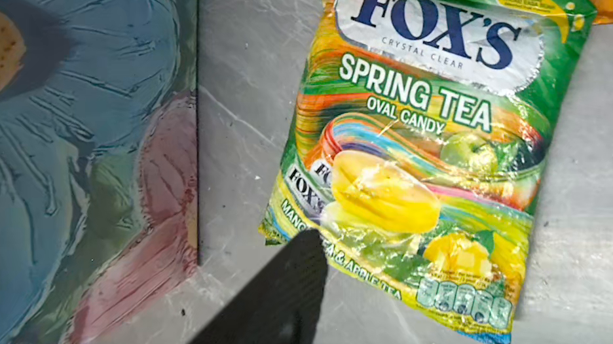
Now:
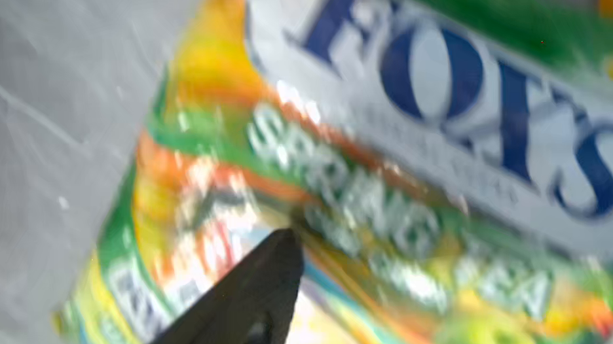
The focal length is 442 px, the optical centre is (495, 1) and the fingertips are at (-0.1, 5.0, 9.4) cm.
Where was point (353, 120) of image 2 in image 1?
[384, 47]
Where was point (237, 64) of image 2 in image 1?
[334, 40]
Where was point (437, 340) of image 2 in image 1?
[443, 157]
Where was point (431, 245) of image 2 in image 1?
[429, 101]
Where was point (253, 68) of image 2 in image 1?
[341, 38]
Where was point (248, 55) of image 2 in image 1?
[338, 33]
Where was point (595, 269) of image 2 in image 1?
[510, 96]
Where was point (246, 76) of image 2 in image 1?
[338, 44]
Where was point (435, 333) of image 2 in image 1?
[442, 152]
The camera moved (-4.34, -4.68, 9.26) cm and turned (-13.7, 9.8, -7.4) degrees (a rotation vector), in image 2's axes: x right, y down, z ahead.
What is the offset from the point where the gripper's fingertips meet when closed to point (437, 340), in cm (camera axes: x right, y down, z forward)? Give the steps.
Same point in image 1: (443, 157)
Lens distortion: small
Without the rotation = (443, 157) rotated by (13.7, -9.8, 7.4) degrees = (356, 37)
Shift in y = 37 − 340 = -303 px
Pixels from centre = 37 − 1 = 36 px
Depth = (focal length × move down − pixels from centre × move ahead) ÷ shift = (442 × (-4.68) − 36 × 9.26) ÷ (-303) = (-2068.56 − 333.36) ÷ (-303) = -2401.92 ÷ (-303) = 7.9 cm
Right of the camera ≈ -1.0 cm
Down from the camera ≈ 5.7 cm
From the fingertips = (right, down, depth) − fingertips = (-1.0, 5.7, 7.9) − (-0.1, 5.0, 9.4) = (-0.9, 0.7, -1.5) cm
Between the fingers? yes
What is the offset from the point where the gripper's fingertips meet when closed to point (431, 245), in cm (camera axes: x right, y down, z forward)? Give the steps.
Same point in image 1: (429, 101)
Lens distortion: small
Without the rotation = (429, 101) rotated by (13.7, -9.8, 7.4) degrees = (345, -19)
Shift in y = -19 − 245 = -264 px
Pixels from centre = -19 − 1 = -20 px
Depth = (focal length × move down − pixels from centre × move ahead) ÷ shift = (442 × (-4.68) − (-20) × 9.26) ÷ (-264) = (-2068.56 − (-185.2)) ÷ (-264) = -1883.36 ÷ (-264) = 7.1 cm
Right of the camera ≈ -1.0 cm
Down from the camera ≈ 3.7 cm
From the fingertips = (right, down, depth) − fingertips = (-1.0, 3.7, 7.1) − (-0.1, 5.0, 9.4) = (-0.9, -1.3, -2.3) cm
Between the fingers? no
